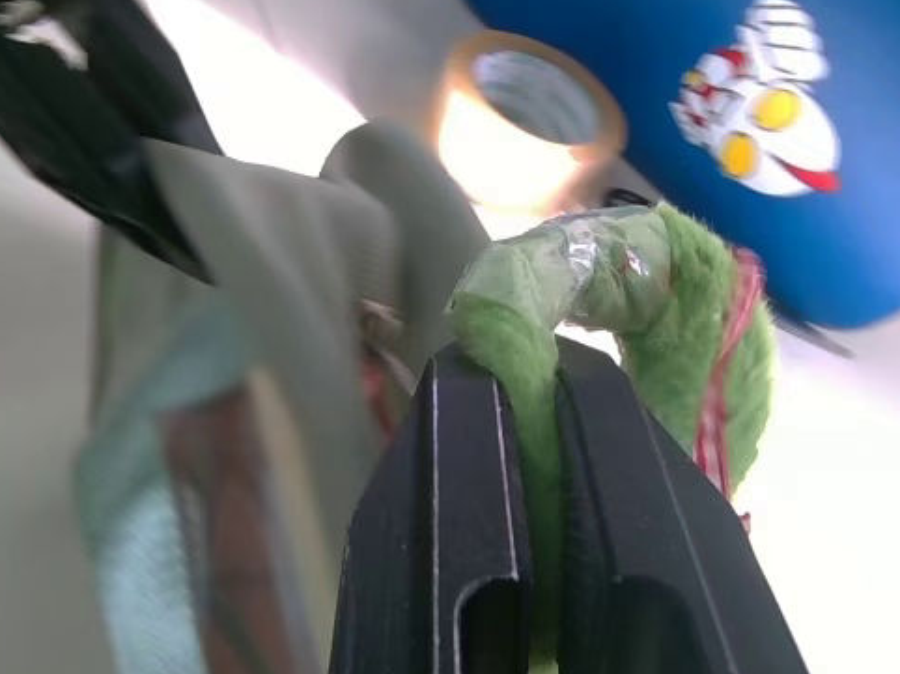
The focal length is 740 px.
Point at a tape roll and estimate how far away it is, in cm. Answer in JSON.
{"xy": [499, 148], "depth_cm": 34.8}
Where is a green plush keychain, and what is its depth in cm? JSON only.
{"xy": [645, 275], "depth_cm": 10.4}
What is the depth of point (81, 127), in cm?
13.3
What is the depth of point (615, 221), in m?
0.10
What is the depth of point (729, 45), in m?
0.36
